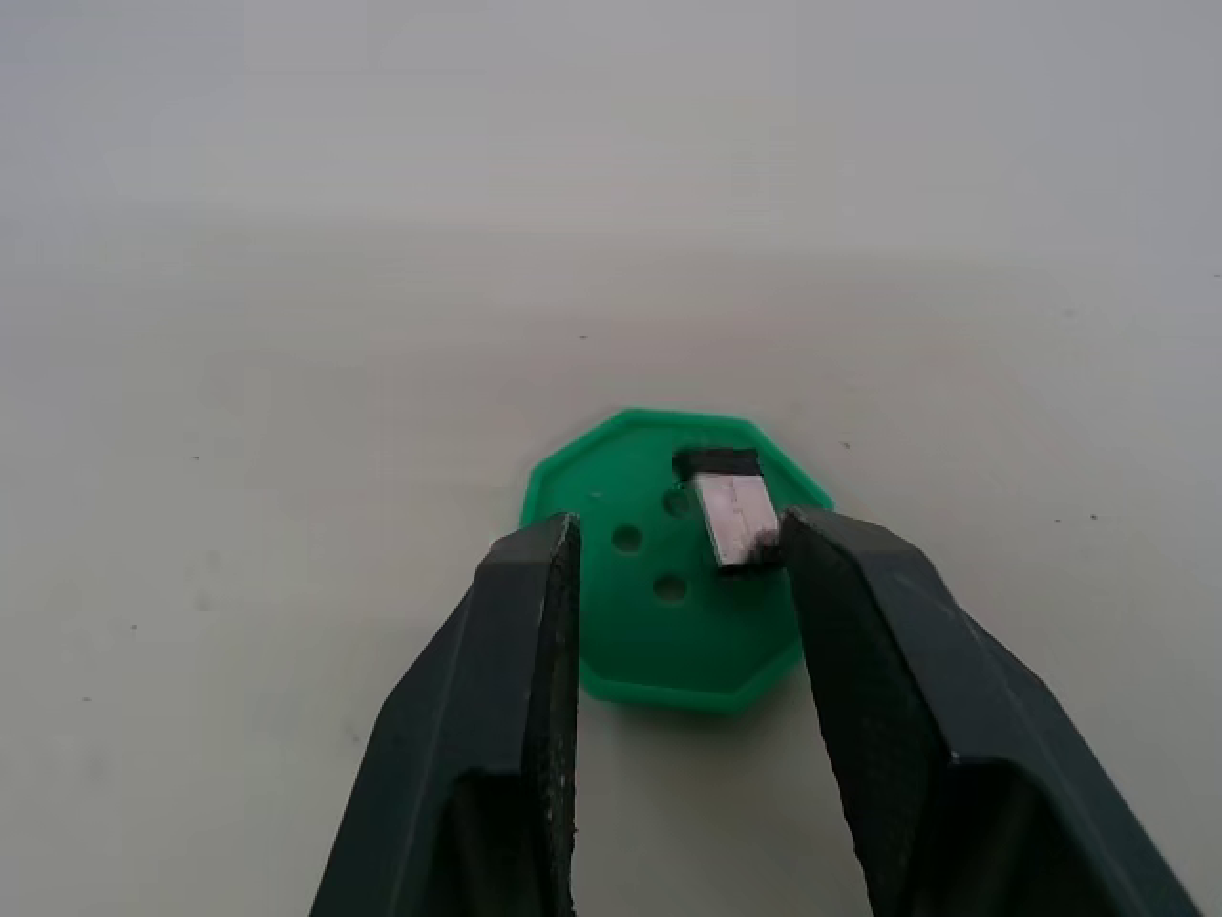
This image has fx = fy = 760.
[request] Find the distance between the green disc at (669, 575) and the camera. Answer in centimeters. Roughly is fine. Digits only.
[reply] 11
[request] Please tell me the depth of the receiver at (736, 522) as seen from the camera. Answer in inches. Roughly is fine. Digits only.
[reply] 4
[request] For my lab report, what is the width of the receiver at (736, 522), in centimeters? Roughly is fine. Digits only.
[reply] 1
